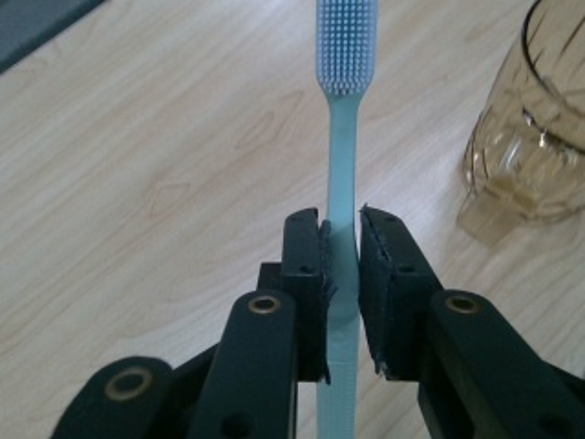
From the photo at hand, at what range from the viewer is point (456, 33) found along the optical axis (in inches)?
10.93

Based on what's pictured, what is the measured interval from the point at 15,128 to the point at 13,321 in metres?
0.146

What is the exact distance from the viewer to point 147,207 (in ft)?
0.842

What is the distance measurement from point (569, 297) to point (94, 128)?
0.319m

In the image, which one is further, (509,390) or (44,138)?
(44,138)

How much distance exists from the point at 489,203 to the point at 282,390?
186 millimetres

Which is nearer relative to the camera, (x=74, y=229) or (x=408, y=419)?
(x=408, y=419)

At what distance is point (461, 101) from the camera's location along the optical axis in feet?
0.845

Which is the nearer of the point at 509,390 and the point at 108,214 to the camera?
the point at 509,390

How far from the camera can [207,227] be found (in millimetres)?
246

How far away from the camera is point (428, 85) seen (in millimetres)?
265

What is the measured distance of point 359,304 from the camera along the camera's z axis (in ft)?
0.347

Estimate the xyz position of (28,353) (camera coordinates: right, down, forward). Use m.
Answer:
(-0.152, 0.077, 0.229)

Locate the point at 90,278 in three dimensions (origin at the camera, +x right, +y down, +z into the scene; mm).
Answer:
(-123, 36, 243)

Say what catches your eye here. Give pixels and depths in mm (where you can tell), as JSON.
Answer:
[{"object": "pale blue toothbrush", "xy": [342, 163], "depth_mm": 112}, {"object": "mug", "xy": [580, 110]}]

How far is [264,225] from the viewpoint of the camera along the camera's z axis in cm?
24.1

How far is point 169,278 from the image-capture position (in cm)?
23.6

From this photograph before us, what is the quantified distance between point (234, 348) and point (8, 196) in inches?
11.18
